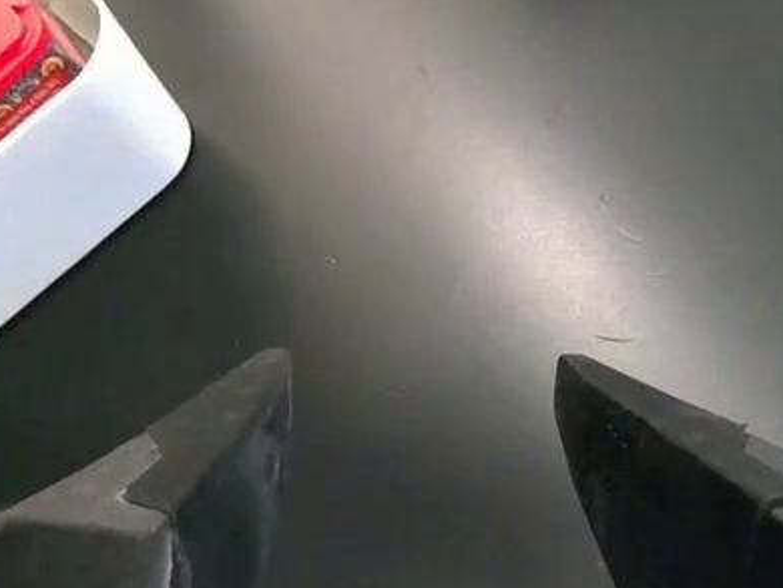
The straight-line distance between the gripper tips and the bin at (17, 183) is 169 millimetres.
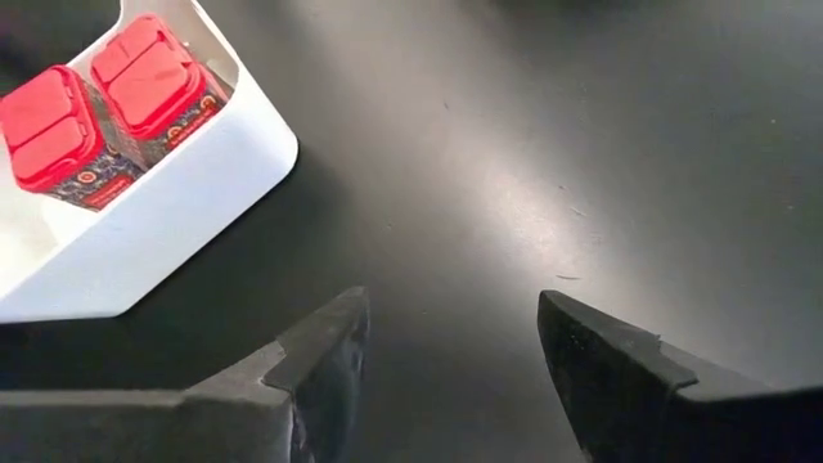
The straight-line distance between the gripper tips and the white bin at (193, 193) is 180 millimetres.
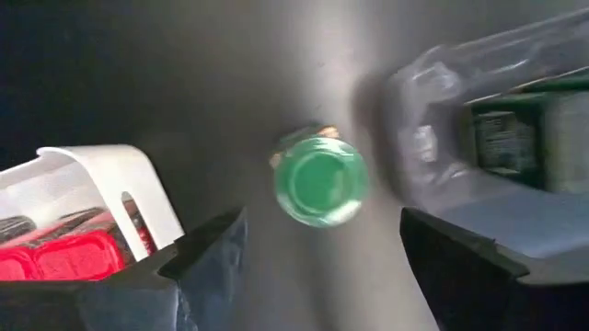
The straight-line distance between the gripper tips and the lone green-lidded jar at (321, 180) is 24 millimetres.
